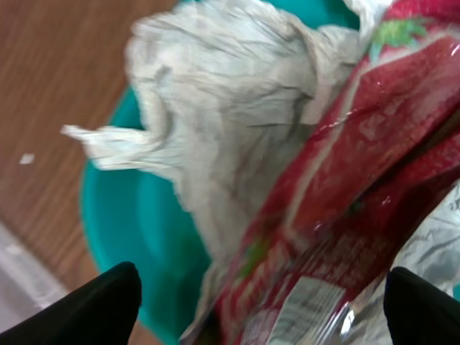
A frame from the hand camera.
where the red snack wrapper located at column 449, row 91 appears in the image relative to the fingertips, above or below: above
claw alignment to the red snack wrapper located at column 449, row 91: 4.0 centimeters right, 5.5 centimeters up
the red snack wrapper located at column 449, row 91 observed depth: 6.9 centimeters
